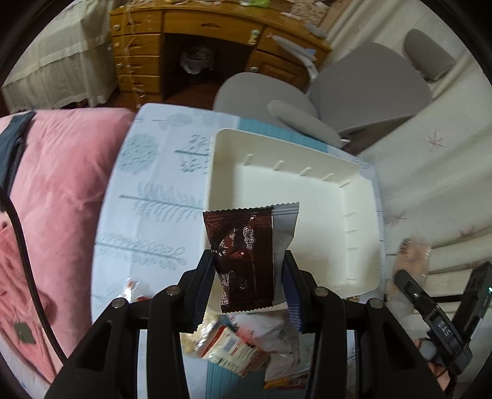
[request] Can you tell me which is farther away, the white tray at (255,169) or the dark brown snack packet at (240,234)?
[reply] white tray
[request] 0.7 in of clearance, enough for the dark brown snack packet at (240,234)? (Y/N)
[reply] N
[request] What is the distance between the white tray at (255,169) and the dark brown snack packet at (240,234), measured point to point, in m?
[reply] 0.259
